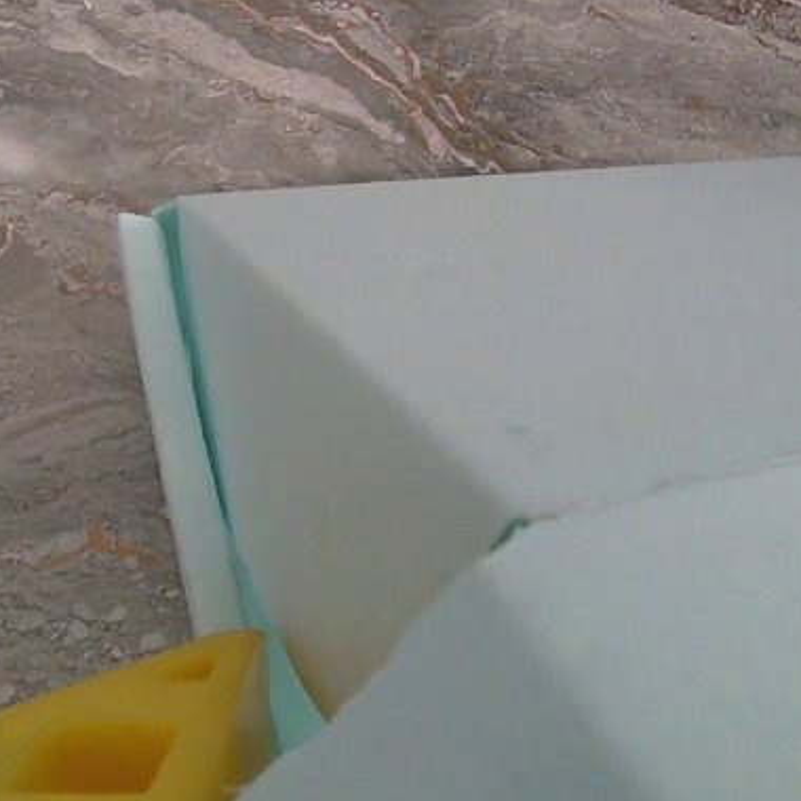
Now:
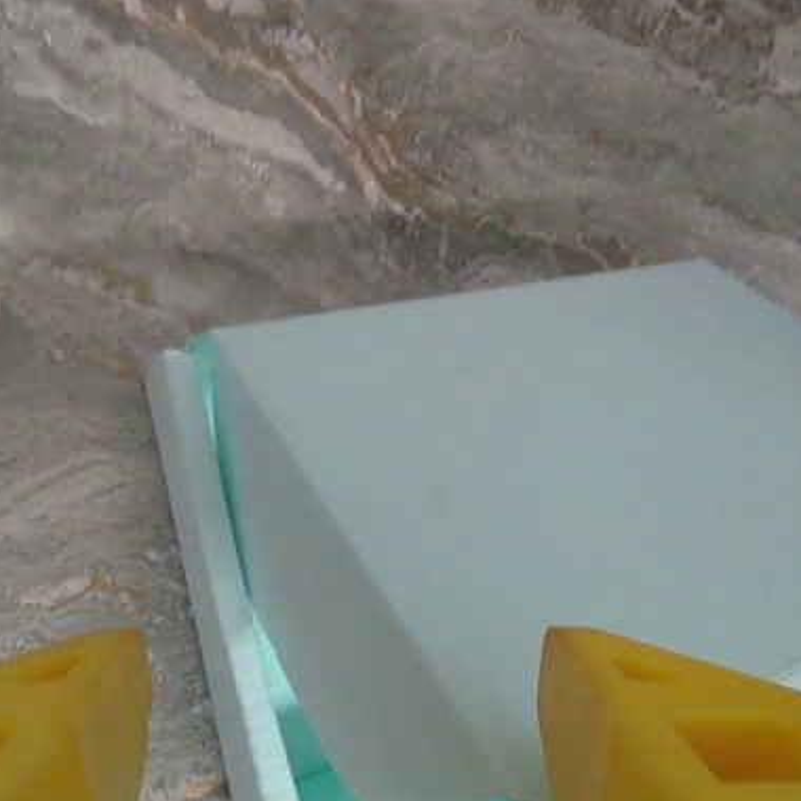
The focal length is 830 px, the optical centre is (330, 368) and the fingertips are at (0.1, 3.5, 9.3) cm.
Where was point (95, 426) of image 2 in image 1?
[108, 362]
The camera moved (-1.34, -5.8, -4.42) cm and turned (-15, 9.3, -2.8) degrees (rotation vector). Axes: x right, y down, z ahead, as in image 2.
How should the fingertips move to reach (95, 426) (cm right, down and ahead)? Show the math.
Same point in image 1: (108, 362)
Lens distortion: small
Corrected for the turn = (108, 362) rotated by (15, -9.3, 2.8) degrees = (-51, 116)
Disparity in y = 116 - 426 = -310 px
Pixels from centre = 116 - 368 = -252 px
Depth = (focal length · move down - pixels from centre · move ahead) / disparity = (830 · (-5.8) - (-252) · (-4.42)) / (-310) = (-4814 - 1113.84) / (-310) = -5927.84 / (-310) = 19.1 cm
Right of the camera = (x - centre x) · depth / focal length = (95 - 330) · 19.1 / 830 = -5.4 cm
Down from the camera = (y - centre y) · depth / focal length = (426 - 368) · 19.1 / 830 = 1.3 cm
From the fingertips = (right, down, depth) - fingertips = (-5.4, 1.3, 19.1) - (0.1, 3.5, 9.3) = (-5.5, -2.2, 9.8) cm
Between the fingers? no
